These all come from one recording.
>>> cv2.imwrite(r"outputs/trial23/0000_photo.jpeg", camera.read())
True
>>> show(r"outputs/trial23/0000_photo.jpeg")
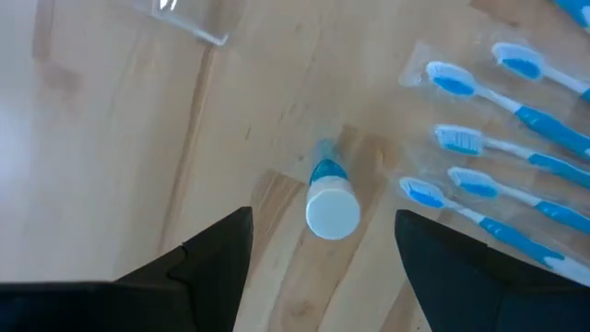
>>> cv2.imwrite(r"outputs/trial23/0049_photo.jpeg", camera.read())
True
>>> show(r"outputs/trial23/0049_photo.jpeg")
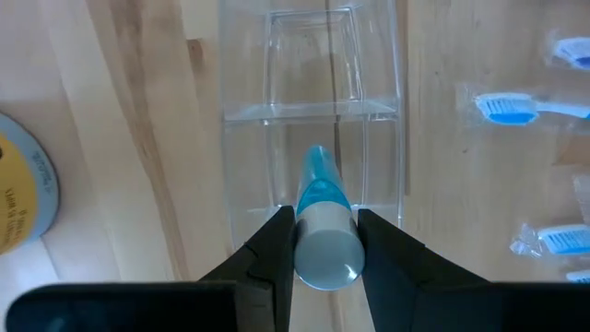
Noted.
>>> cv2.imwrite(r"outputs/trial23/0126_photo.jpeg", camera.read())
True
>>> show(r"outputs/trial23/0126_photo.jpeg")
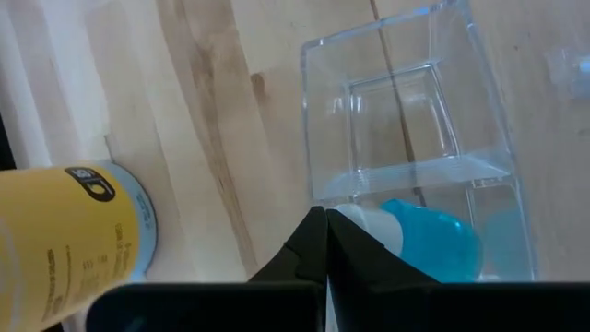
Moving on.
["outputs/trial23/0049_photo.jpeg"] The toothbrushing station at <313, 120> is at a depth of 19.3cm.
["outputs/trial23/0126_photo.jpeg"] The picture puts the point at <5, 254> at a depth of 14.7cm.
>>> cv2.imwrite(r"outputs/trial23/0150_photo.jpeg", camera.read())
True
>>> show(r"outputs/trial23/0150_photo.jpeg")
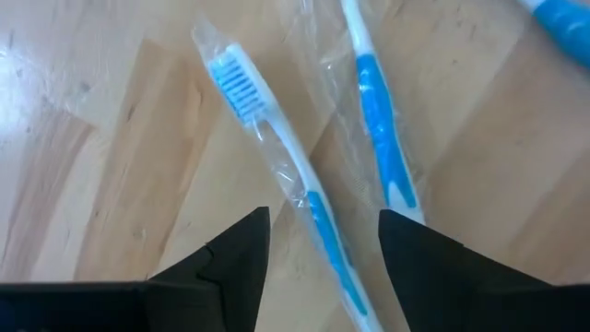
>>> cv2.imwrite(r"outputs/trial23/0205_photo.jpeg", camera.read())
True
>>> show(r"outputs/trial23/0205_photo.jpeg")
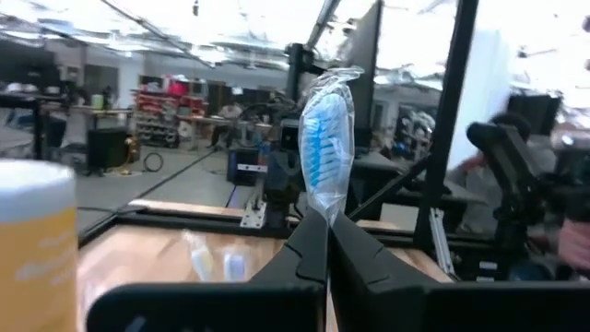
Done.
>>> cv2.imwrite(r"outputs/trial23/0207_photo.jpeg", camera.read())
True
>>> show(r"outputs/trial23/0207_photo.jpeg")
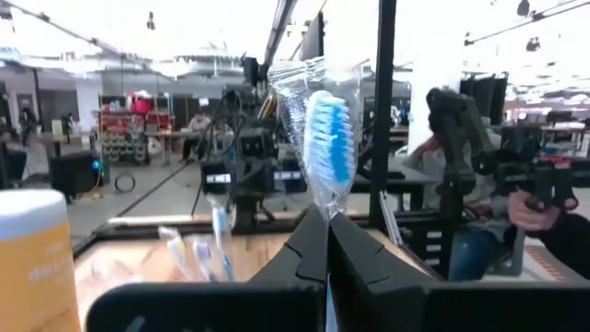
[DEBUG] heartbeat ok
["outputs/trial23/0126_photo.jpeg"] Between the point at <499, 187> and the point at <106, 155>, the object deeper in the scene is the point at <106, 155>.
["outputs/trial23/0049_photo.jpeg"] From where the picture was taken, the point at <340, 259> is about 8.6cm away.
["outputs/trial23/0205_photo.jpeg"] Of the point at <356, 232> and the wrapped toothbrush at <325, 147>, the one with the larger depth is the wrapped toothbrush at <325, 147>.
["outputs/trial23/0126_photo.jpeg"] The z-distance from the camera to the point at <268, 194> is 21.7cm.
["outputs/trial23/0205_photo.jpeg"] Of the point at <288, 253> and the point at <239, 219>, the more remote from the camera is the point at <239, 219>.
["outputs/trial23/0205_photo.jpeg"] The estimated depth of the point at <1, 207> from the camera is 21.5cm.
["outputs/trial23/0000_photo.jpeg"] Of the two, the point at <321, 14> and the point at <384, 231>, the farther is the point at <384, 231>.
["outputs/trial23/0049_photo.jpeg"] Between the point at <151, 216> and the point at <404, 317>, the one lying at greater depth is the point at <151, 216>.
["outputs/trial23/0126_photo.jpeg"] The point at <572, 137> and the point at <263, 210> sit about 19.9cm from each other.
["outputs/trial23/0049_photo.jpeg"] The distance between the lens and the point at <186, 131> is 20.1cm.
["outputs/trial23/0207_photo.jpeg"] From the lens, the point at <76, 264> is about 54.7cm away.
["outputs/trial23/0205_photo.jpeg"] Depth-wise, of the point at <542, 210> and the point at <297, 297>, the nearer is the point at <297, 297>.
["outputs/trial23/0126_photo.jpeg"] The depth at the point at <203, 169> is 23.5cm.
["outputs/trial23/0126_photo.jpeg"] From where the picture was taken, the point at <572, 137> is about 17.3cm away.
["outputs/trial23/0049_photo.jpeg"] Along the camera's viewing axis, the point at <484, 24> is 17.9cm out.
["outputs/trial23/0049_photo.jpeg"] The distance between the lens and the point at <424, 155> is 19.9cm.
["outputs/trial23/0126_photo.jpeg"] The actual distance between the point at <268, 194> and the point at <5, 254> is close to 14.5cm.
